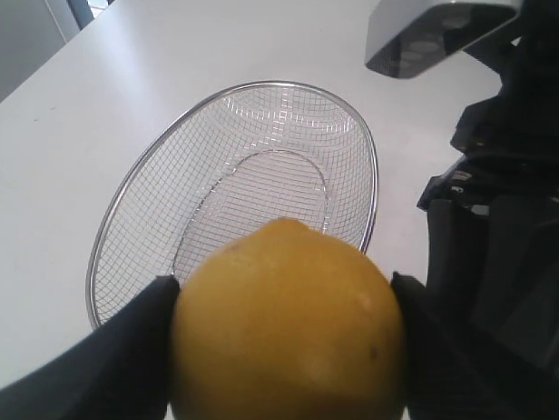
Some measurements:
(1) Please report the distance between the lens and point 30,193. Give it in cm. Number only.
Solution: 47.8
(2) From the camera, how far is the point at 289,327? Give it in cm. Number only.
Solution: 9.0
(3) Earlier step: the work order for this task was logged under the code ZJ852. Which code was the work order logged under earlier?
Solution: The work order was logged under the code ZJ852.
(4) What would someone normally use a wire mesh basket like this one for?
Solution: Holding or draining food
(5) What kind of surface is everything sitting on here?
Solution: A plain white surface
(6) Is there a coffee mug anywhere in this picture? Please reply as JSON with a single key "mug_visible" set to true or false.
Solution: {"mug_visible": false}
